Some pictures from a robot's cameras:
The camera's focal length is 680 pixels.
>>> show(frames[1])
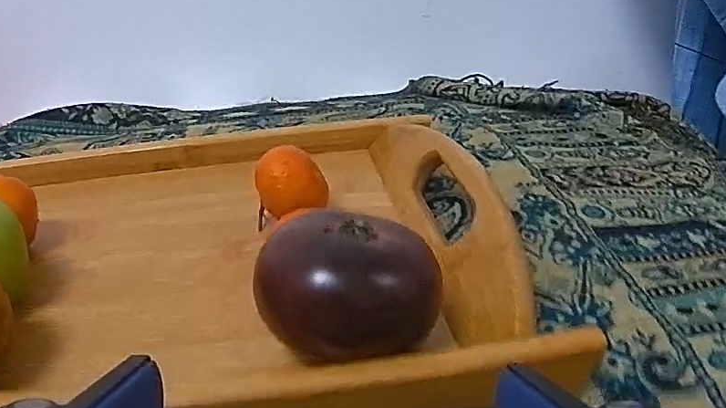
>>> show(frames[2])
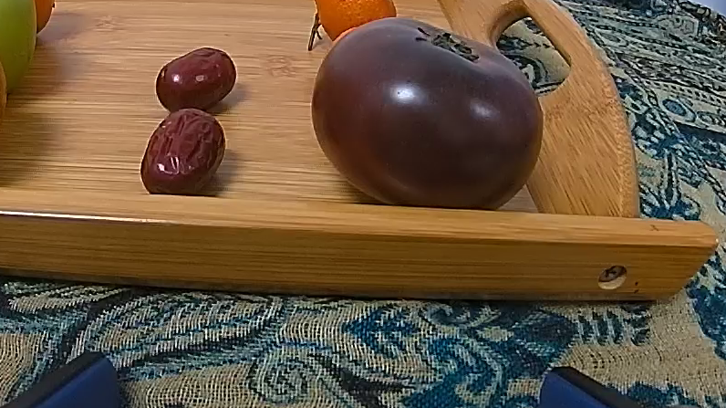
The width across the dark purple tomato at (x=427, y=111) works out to 6 centimetres.
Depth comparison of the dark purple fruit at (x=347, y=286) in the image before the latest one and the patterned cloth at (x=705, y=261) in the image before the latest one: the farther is the patterned cloth.
